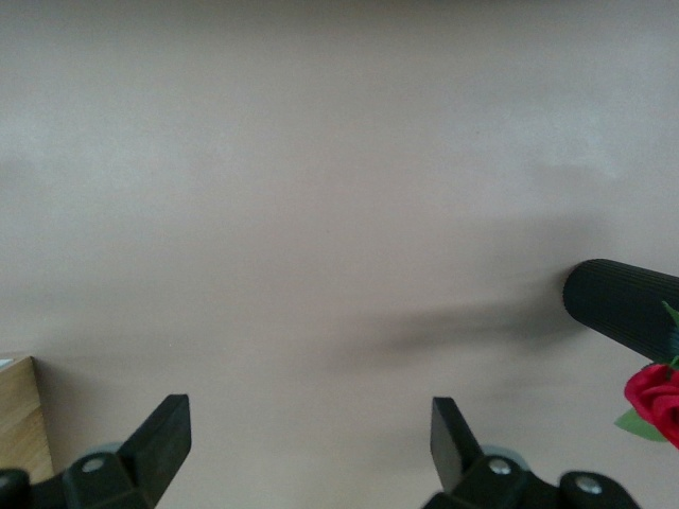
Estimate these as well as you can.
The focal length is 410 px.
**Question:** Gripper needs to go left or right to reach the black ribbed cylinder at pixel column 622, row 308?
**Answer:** right

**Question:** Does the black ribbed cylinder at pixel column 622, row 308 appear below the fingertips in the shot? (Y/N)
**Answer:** N

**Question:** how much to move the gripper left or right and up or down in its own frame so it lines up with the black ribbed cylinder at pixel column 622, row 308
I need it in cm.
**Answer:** right by 32.8 cm, then down by 3.2 cm

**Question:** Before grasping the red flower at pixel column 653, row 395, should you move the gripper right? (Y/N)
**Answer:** Y

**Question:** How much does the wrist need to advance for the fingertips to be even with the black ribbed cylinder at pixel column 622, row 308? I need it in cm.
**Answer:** ~28.8 cm

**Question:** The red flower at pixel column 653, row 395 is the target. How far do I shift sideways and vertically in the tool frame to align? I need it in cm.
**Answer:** right by 20.0 cm, then down by 3.4 cm

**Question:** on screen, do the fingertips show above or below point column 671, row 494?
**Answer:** above

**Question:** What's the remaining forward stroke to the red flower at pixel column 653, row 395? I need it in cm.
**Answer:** ~7.7 cm

